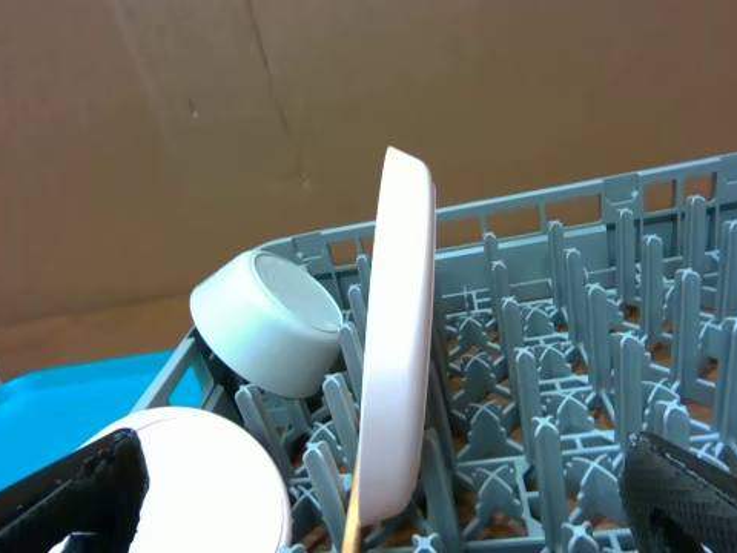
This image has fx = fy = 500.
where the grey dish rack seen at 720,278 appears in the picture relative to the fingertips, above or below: above
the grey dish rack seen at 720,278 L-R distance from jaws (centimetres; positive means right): +24.6
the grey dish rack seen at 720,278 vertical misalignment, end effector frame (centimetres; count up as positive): -8.1
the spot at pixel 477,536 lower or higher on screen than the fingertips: lower
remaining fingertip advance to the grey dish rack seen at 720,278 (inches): 10.1
